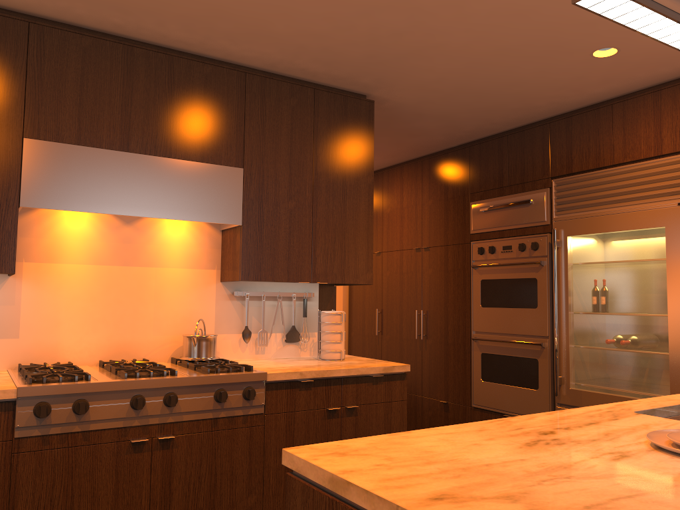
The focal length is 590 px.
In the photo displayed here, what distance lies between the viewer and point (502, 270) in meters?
4.44

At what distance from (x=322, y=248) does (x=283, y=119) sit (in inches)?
30.8

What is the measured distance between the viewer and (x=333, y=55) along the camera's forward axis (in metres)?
3.18

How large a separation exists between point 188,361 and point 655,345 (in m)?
2.67

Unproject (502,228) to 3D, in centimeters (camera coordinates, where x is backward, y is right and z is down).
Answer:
(-446, 123, -20)

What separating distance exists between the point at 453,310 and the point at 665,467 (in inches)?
141

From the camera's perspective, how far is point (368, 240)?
12.1 feet

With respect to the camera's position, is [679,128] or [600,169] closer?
[679,128]

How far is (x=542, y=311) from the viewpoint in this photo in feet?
13.5

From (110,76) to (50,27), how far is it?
1.07 ft

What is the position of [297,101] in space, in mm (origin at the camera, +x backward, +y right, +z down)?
(-3468, -252, -901)

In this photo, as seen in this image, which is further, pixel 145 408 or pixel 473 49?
pixel 473 49

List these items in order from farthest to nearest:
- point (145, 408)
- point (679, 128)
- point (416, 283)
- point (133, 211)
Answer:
point (416, 283)
point (679, 128)
point (133, 211)
point (145, 408)

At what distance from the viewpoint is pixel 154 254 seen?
10.7 ft

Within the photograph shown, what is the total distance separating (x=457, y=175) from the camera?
4.92 m

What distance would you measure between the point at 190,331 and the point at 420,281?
247cm

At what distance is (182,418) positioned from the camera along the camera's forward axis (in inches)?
104

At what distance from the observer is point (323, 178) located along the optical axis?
353 centimetres

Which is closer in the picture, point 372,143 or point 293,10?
point 293,10

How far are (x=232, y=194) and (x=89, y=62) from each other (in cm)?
94

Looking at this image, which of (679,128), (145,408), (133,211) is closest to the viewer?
(145,408)

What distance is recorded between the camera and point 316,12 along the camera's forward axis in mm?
2712

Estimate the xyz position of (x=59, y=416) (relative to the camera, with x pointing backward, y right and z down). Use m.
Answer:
(-2.38, -1.13, 0.65)
